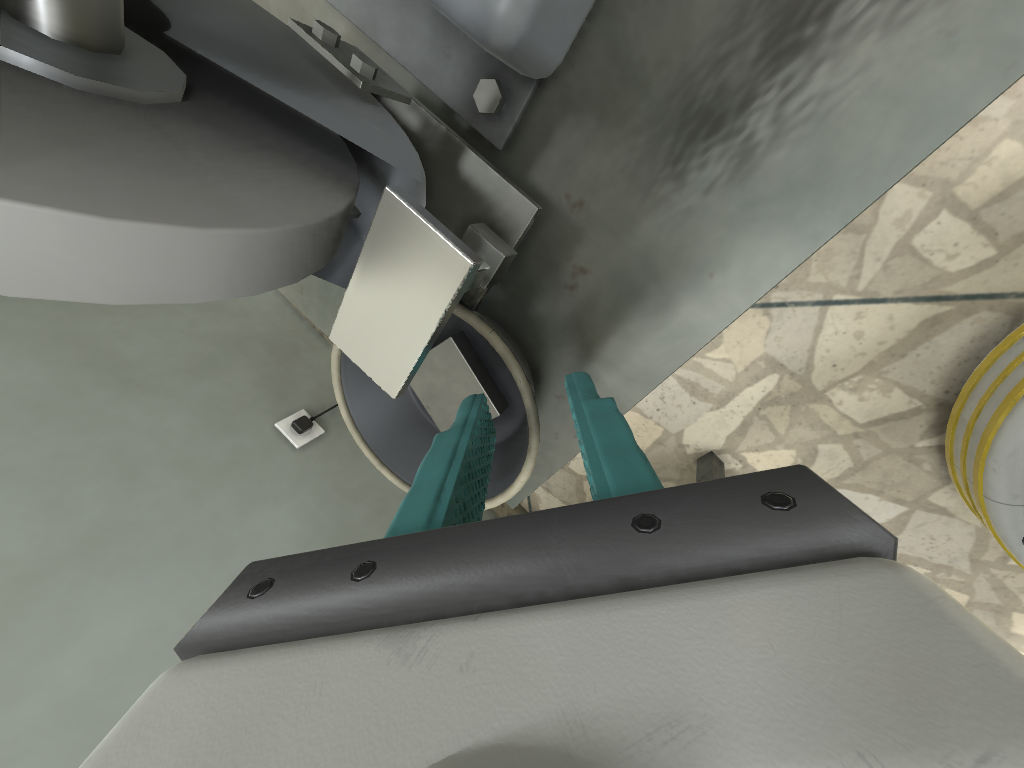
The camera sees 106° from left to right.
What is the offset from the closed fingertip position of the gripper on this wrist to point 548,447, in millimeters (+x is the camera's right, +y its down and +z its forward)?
(15, 30, 62)

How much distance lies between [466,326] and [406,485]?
0.110 metres

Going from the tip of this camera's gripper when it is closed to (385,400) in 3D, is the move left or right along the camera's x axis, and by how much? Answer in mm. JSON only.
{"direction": "left", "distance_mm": 94}

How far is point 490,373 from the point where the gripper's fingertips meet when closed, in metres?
0.062

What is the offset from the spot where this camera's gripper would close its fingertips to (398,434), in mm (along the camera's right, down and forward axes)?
(-86, 24, 81)

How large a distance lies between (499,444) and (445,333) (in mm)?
80

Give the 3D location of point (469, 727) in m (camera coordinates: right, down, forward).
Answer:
(-0.005, 0.037, 0.042)

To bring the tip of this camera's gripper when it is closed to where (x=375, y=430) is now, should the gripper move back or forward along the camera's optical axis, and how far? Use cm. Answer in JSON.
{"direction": "forward", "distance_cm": 7.3}

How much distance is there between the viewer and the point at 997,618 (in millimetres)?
821

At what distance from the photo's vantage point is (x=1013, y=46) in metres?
0.117

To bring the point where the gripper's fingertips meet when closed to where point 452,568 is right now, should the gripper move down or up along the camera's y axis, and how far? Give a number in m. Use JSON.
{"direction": "down", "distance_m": 0.020}

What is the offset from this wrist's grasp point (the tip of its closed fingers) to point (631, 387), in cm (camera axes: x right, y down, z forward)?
(5.6, -0.9, 2.4)

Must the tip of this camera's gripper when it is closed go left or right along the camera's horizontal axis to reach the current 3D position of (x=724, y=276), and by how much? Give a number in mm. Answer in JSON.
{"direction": "right", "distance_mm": 85}

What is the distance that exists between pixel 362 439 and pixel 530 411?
0.128 meters

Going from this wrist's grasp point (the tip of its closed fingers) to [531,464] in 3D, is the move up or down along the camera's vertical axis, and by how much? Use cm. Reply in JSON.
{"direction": "down", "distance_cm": 3.0}

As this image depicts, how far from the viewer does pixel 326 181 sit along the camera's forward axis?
0.127 meters

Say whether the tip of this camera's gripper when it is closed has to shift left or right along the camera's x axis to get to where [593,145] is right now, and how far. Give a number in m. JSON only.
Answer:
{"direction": "right", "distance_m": 0.028}

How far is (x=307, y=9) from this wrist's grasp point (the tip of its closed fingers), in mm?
236

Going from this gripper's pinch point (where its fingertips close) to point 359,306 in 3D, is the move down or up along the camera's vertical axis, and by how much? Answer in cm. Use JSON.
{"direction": "up", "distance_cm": 3.6}

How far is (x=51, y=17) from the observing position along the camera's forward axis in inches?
3.54
